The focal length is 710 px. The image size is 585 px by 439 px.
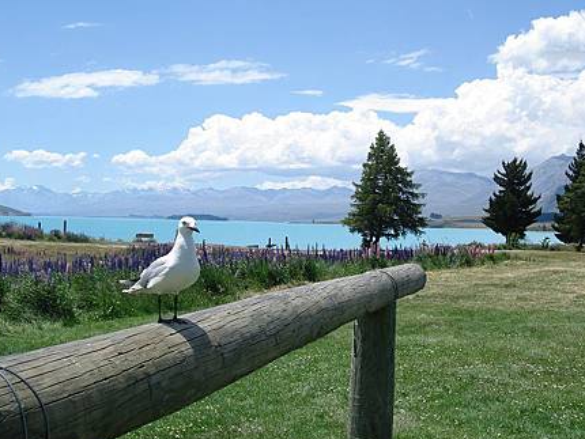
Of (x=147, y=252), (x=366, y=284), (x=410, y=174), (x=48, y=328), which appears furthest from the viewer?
(x=410, y=174)

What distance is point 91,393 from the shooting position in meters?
2.39

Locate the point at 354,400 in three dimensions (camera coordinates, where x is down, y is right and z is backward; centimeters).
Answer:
(140, 48, -554)

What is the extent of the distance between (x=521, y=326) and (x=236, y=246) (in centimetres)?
1663

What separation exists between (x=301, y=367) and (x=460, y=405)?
105 inches

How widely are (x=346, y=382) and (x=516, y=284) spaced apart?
46.0 feet

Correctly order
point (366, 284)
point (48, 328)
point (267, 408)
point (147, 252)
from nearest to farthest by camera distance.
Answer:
point (366, 284), point (267, 408), point (48, 328), point (147, 252)

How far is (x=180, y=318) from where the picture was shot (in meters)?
3.39

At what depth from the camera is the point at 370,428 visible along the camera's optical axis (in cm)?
549

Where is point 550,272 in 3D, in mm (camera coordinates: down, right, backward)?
(1953, 9458, -25733)

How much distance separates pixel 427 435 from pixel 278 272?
13.6 metres

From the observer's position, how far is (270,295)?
4409 millimetres

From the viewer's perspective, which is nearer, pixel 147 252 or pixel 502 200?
pixel 147 252

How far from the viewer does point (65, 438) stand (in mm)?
2235

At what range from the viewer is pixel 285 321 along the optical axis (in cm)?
413

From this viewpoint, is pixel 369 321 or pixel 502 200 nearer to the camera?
pixel 369 321

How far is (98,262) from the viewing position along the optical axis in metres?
17.8

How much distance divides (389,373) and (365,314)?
507 mm

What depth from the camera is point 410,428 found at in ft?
22.9

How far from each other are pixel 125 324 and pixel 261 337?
32.4 ft

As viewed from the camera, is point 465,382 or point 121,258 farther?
point 121,258

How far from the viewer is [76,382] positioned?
93.0 inches

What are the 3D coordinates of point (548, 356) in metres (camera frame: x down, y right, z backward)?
(2.03, 3.79, -10.41)
